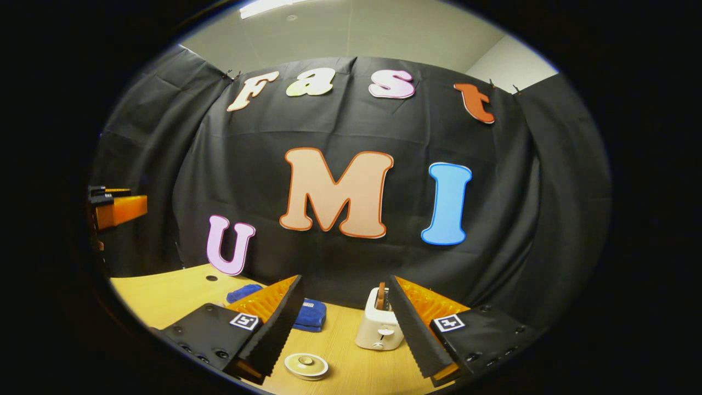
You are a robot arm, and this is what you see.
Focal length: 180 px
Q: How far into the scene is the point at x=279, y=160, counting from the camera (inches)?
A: 24.1in
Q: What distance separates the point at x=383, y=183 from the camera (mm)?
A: 563mm
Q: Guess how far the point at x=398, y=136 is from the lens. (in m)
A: 0.576m
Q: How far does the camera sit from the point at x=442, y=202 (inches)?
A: 20.8in
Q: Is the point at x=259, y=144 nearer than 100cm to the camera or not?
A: yes
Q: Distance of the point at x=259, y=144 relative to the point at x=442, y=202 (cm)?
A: 73.6cm
